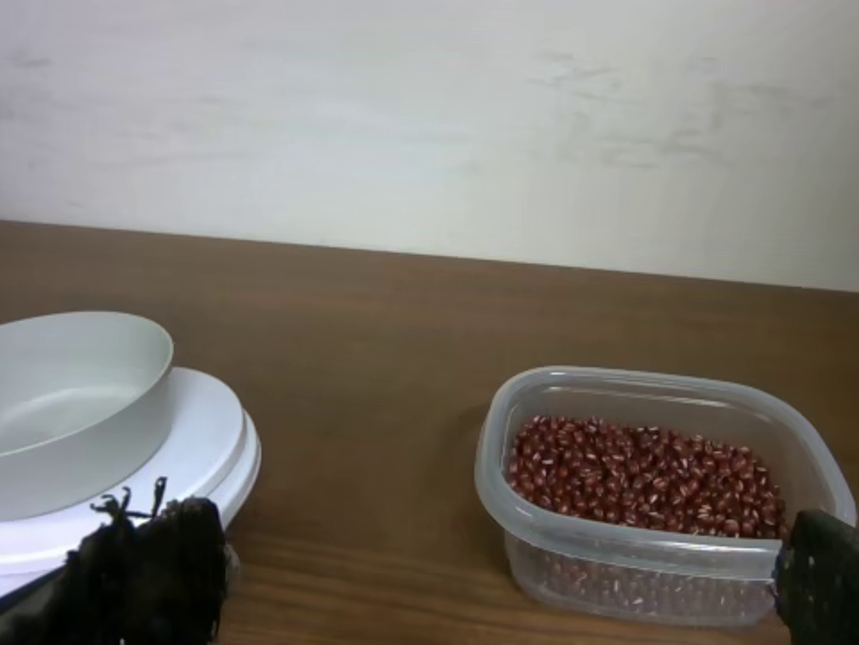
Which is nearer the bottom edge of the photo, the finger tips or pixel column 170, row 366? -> The finger tips.
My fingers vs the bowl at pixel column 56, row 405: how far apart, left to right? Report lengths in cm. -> 24.9 centimeters left.
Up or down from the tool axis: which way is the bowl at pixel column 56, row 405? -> Down.
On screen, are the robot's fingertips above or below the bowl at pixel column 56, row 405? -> Below.
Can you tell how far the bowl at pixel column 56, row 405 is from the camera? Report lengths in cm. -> 31.4 centimeters.
